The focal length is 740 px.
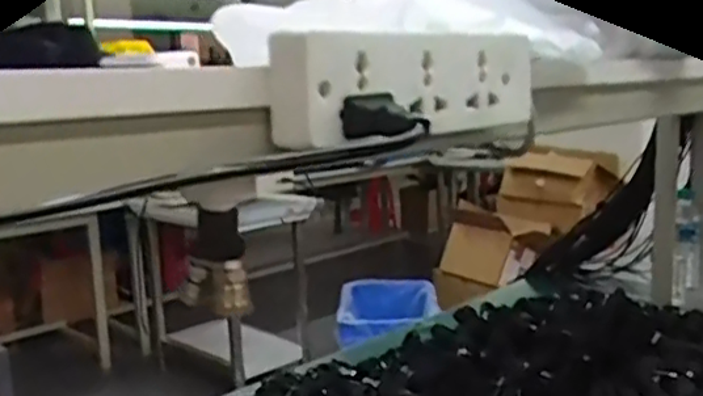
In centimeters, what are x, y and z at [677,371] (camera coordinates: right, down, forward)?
(39.7, 21.2, 90.7)

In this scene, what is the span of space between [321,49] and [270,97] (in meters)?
0.034

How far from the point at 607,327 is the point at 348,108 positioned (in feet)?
2.593

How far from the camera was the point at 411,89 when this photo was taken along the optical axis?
0.350m

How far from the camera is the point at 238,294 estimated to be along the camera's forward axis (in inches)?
17.51

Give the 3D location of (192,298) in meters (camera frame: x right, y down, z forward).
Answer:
(-0.101, 0.064, 0.473)

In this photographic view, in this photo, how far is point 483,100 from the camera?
1.267ft

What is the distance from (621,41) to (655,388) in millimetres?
474

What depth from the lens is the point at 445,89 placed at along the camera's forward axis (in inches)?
14.22

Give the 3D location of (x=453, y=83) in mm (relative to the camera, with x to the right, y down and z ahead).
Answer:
(50, -56, 365)

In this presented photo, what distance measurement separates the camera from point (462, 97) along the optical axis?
0.371 metres

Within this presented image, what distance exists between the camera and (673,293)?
5.286 feet

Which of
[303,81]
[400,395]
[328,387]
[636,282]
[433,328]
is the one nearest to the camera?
[303,81]

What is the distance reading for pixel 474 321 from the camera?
1081mm

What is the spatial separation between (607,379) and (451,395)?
0.600 ft

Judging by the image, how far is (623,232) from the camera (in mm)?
1901

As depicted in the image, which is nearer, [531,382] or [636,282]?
[531,382]

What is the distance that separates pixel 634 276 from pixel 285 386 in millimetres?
1198

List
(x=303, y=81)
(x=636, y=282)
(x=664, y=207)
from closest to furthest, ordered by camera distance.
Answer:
1. (x=303, y=81)
2. (x=664, y=207)
3. (x=636, y=282)

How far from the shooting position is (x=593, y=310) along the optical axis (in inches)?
39.85

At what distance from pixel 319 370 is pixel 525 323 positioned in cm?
28.5

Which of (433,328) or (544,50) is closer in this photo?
(544,50)

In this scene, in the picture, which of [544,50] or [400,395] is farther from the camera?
[400,395]
